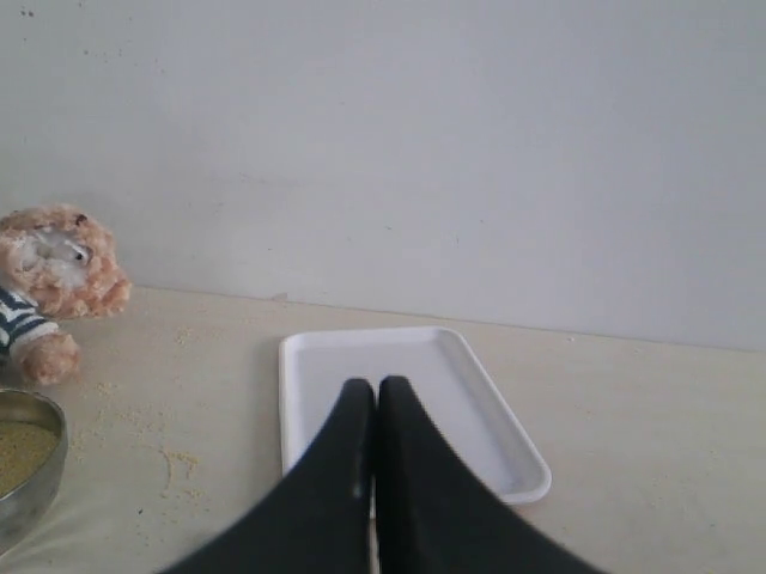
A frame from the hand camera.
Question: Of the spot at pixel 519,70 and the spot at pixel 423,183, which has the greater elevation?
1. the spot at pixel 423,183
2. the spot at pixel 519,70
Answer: 2. the spot at pixel 519,70

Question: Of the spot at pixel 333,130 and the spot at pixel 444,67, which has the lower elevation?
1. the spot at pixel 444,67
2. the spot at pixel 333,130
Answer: 2. the spot at pixel 333,130

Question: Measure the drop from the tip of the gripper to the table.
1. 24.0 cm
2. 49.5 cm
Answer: 1. 24.0 cm

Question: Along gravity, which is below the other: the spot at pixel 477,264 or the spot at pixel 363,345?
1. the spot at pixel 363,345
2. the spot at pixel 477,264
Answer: 1. the spot at pixel 363,345

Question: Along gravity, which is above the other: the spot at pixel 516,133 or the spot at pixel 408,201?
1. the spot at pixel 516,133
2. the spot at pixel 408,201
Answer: 1. the spot at pixel 516,133

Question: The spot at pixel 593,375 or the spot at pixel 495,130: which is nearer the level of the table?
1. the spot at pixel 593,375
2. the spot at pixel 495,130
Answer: 1. the spot at pixel 593,375

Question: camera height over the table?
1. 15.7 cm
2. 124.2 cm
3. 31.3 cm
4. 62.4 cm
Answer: 3. 31.3 cm

